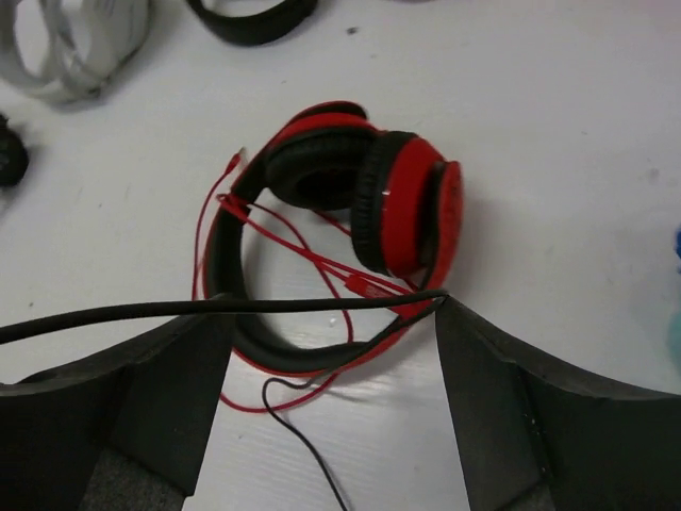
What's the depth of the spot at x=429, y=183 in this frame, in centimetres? The spot at x=429, y=183 sits about 22.9 cm away.
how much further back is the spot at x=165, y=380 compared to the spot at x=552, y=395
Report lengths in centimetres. Estimated 2.9 cm.
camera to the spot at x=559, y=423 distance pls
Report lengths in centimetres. Roughly 6.1 cm.
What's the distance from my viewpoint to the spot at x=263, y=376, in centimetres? That's 29.8 cm.
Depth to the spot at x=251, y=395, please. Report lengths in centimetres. It's 29.6 cm away.
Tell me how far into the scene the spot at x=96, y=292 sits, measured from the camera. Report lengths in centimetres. About 37.1 cm.
